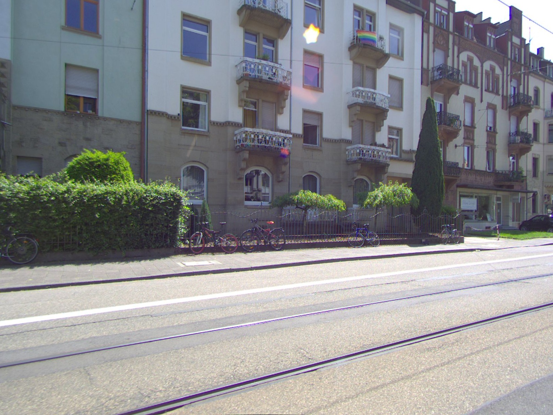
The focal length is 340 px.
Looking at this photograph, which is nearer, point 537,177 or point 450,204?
point 450,204

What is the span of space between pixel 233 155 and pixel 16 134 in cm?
927

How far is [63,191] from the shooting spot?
8.99 m

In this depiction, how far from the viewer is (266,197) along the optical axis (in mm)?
19178

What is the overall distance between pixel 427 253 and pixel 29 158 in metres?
16.0

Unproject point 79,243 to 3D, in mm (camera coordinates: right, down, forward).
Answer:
(-5462, 968, 9245)

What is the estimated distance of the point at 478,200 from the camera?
35.3 metres

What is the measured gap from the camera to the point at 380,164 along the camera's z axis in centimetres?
2267

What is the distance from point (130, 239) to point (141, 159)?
6.60 meters

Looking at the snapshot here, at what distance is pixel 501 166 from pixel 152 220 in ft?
110

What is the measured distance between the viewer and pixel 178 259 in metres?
9.13

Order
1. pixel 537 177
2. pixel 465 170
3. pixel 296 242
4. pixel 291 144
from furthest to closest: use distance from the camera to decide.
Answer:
pixel 537 177 → pixel 465 170 → pixel 291 144 → pixel 296 242

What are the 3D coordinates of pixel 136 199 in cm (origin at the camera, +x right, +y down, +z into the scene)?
(-416, -25, 996)

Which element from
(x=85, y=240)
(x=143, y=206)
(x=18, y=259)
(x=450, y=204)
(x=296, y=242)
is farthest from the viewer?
(x=450, y=204)

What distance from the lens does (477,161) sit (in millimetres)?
30415

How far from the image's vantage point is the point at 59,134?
45.9ft

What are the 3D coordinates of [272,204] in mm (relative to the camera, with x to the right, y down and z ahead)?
(-246, -150, 19073)

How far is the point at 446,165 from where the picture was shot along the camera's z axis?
2805 cm

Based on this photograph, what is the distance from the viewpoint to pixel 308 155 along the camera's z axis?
68.6ft

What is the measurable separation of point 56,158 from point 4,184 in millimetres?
6066

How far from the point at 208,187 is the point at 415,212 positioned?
36.3 feet

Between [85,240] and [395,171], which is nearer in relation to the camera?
[85,240]

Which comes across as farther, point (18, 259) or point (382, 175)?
point (382, 175)
